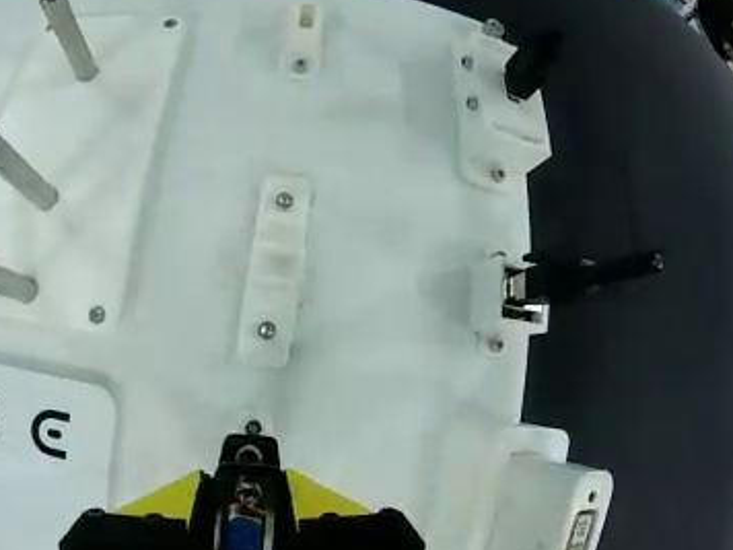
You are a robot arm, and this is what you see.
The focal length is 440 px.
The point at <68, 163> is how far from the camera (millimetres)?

114 mm

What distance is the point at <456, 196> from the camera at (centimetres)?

15.4 cm

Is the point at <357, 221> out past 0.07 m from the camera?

yes

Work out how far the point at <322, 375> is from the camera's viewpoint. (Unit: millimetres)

128 mm

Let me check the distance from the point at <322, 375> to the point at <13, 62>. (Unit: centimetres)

17.2 cm

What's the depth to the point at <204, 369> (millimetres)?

118 mm

